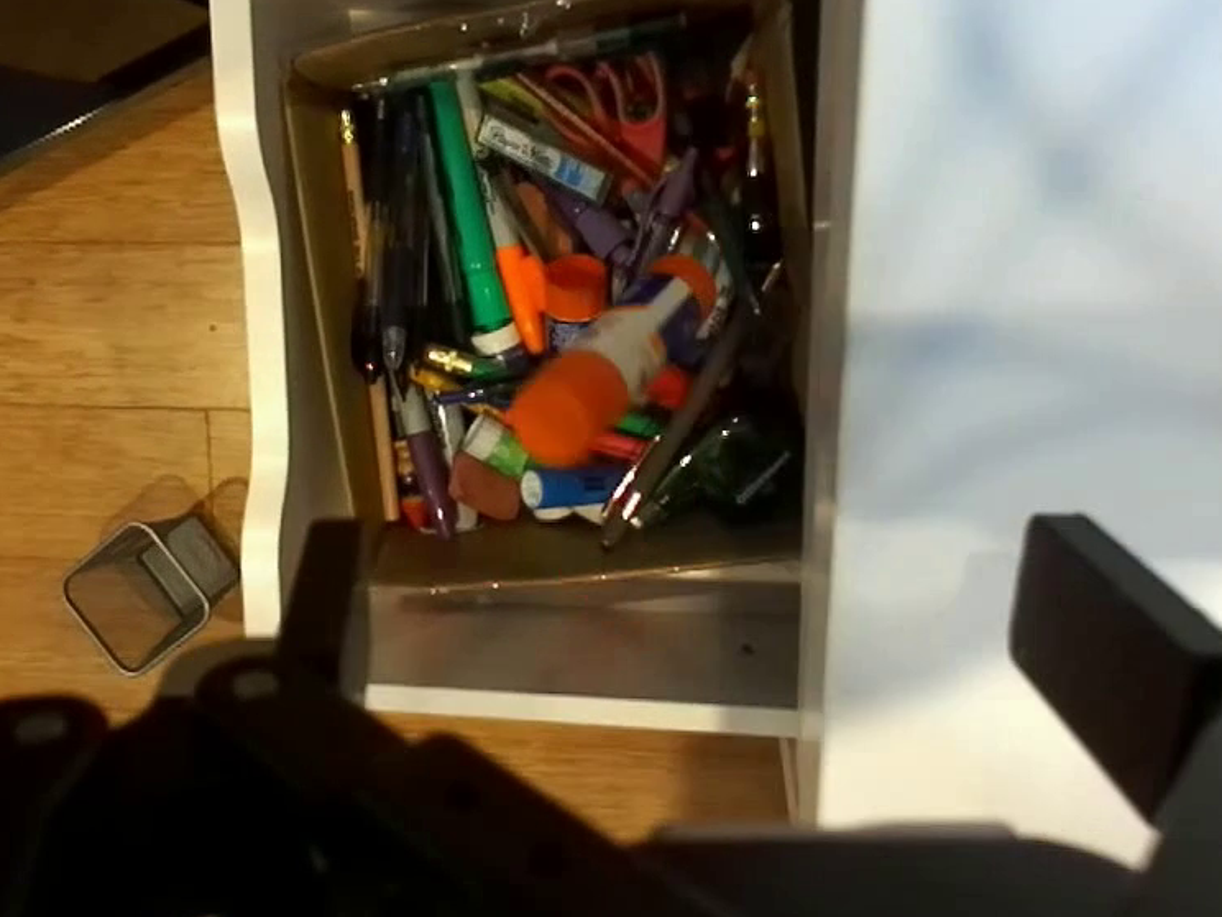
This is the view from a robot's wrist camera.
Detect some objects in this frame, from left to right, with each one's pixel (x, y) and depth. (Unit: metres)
1. small metal frame: [189, 571], 0.977 m
2. black pen: [398, 148], 0.549 m
3. purple pen: [431, 470], 0.566 m
4. black pen: [450, 303], 0.561 m
5. green marker: [495, 334], 0.564 m
6. black pen: [511, 58], 0.522 m
7. orange highlighter: [521, 273], 0.560 m
8. blue glue stick: [551, 493], 0.537 m
9. orange glue bottle: [557, 416], 0.546 m
10. purple pen: [600, 229], 0.544 m
11. red scissors: [624, 101], 0.530 m
12. purple pen: [659, 232], 0.535 m

